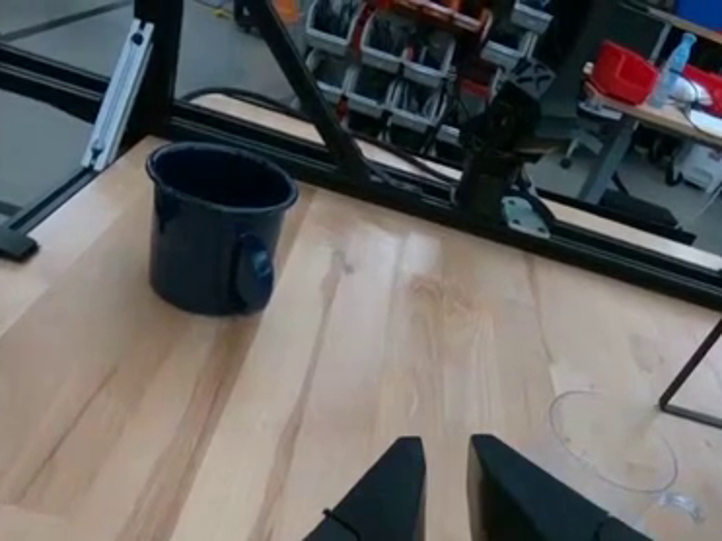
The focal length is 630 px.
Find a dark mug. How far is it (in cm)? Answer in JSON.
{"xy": [226, 288], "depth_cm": 42.9}
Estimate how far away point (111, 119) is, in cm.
56.9
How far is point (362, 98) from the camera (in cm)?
211.3
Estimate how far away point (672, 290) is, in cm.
70.9
